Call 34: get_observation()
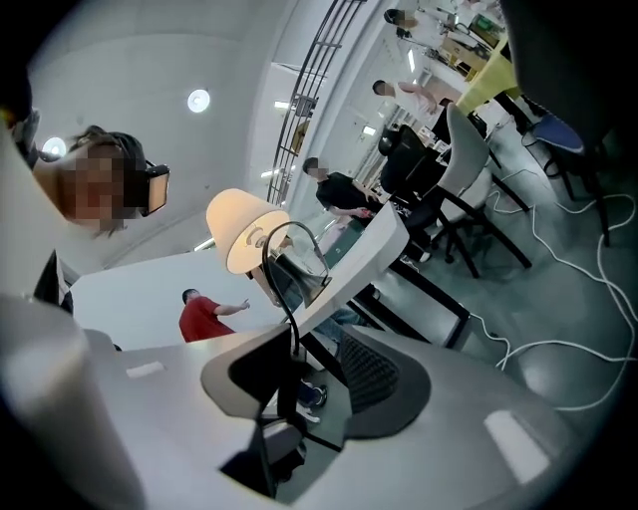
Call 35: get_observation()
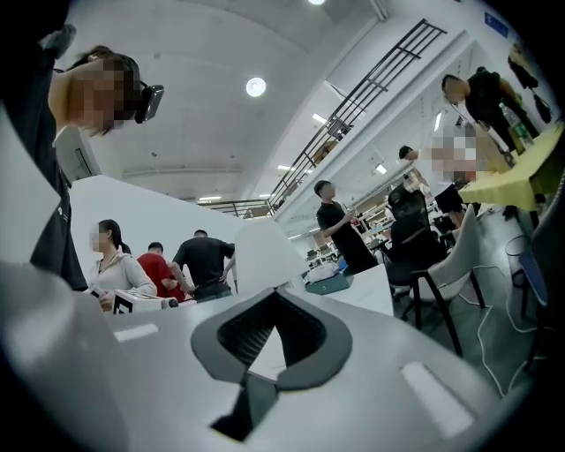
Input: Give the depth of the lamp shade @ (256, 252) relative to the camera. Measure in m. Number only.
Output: 0.31
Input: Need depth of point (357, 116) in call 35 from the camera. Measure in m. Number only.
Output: 2.25
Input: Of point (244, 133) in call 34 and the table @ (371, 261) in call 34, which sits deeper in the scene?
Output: point (244, 133) in call 34
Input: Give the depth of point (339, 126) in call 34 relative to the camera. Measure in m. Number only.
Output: 2.54
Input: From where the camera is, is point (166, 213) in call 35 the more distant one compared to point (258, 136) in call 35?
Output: No.
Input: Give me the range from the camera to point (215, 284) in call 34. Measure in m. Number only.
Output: 2.03
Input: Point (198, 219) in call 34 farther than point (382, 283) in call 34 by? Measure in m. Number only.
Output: 2.50
